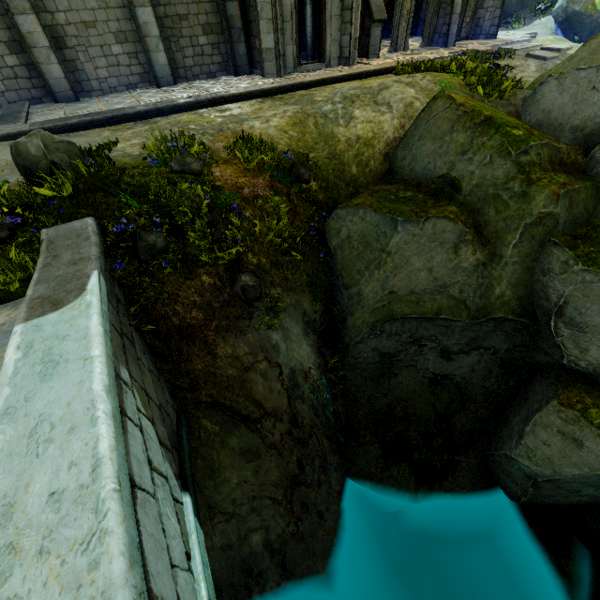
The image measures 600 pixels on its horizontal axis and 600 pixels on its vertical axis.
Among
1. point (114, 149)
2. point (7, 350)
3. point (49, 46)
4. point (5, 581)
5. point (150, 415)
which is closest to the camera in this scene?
point (5, 581)

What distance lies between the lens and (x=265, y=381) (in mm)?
6816

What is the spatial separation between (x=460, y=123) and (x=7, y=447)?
9081 mm

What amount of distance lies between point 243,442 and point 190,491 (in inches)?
118

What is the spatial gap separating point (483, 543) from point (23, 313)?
1280 centimetres

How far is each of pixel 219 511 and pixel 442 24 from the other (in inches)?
878

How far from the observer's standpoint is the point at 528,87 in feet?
32.1

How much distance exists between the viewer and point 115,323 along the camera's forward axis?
3842mm

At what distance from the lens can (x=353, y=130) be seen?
8.88 m

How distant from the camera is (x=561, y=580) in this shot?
24.0 ft

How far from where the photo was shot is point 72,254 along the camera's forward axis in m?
3.92

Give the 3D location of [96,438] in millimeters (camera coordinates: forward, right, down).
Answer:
(1812, -1231, 835)

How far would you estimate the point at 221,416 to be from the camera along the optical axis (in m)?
6.29

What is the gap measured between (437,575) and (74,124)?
1688 centimetres

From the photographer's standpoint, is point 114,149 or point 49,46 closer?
point 114,149

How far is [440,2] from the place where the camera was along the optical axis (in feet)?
48.7

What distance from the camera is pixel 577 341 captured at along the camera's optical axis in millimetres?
5926

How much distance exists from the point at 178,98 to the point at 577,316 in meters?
12.0

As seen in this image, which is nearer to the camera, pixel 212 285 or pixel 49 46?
pixel 212 285

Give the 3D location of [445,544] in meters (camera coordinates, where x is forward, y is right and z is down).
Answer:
(9.56, 4.65, 7.78)

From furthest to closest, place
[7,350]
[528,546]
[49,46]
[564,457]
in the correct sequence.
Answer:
1. [49,46]
2. [528,546]
3. [564,457]
4. [7,350]

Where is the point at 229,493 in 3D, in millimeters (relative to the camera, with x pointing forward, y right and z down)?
(6508, -1535, 4200)

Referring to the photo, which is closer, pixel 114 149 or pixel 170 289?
pixel 170 289
